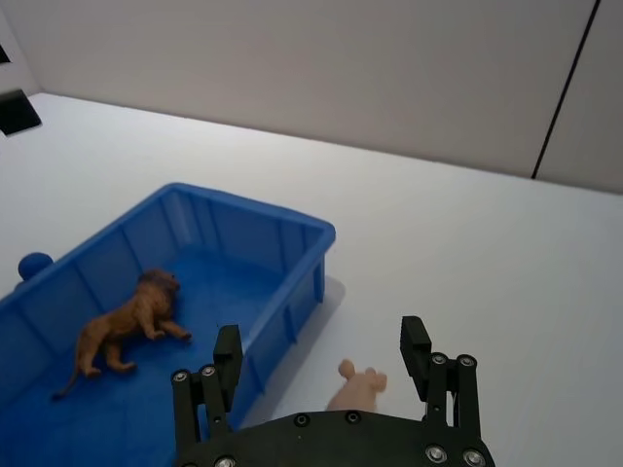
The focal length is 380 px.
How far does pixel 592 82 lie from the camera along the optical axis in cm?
39.1

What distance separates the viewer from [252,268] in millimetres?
371

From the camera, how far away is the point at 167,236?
374 millimetres

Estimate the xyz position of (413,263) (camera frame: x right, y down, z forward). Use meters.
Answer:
(0.101, 0.028, 0.373)

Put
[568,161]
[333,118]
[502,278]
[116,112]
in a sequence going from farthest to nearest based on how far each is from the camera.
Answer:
[116,112], [333,118], [568,161], [502,278]

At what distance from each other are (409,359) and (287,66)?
47.2 cm

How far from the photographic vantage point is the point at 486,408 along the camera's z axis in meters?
0.262

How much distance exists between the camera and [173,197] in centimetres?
36.6

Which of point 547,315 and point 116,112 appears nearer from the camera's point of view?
point 547,315

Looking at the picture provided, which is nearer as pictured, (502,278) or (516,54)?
(502,278)

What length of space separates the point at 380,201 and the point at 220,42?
33.8 cm

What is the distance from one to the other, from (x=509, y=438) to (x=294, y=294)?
0.168 metres

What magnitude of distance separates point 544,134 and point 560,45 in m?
0.096

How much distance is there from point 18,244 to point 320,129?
409 mm

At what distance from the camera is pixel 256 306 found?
1.100ft

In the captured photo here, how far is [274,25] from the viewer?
0.506 meters

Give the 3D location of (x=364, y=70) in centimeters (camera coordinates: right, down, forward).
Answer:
(7.1, -21.0, 49.0)

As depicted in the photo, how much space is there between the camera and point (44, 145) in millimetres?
614

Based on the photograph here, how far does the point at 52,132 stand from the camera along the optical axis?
0.646m

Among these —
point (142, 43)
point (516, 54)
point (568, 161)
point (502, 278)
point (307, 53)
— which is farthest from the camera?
point (142, 43)

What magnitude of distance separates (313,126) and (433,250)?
11.14 inches

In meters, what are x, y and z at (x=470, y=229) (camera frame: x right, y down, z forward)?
(0.171, -0.005, 0.406)

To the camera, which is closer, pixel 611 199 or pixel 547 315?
pixel 547 315
